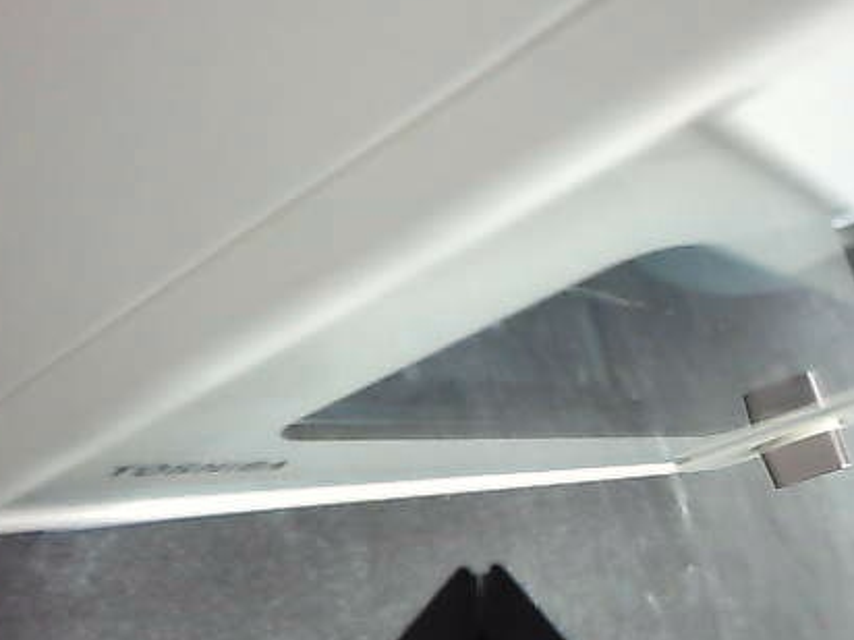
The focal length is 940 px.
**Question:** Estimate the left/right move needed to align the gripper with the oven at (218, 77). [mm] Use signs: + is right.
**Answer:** -34

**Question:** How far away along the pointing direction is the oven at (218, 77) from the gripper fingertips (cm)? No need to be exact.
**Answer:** 2

